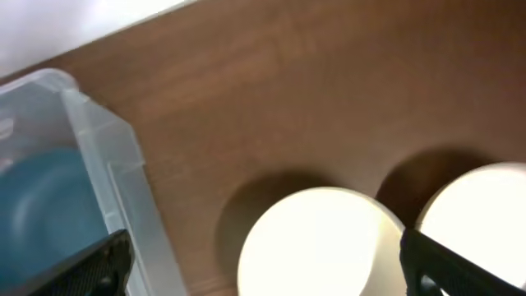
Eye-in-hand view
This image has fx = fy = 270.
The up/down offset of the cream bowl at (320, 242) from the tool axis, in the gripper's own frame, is 0.182m down.
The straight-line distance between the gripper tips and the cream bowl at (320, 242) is 0.273m.
